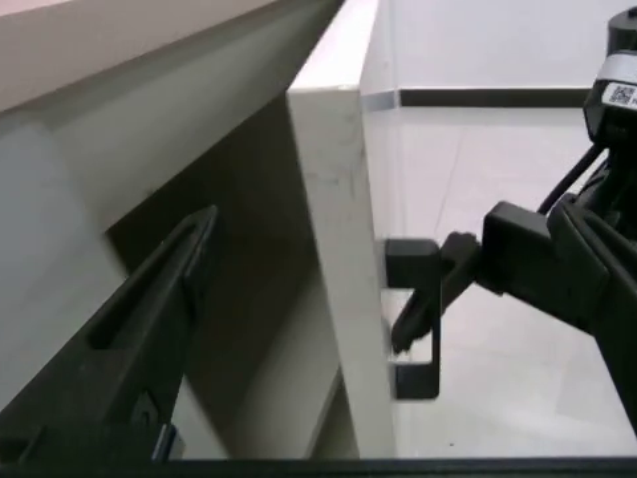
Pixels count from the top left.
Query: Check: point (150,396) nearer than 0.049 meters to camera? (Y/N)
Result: N.
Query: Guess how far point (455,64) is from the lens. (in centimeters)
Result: 168.0 centimeters.
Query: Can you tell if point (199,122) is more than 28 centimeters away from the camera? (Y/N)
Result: N.
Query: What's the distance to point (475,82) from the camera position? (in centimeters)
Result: 170.3 centimeters.
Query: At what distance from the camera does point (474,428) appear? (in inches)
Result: 26.8 inches.
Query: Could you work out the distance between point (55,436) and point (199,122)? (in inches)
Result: 6.9 inches.
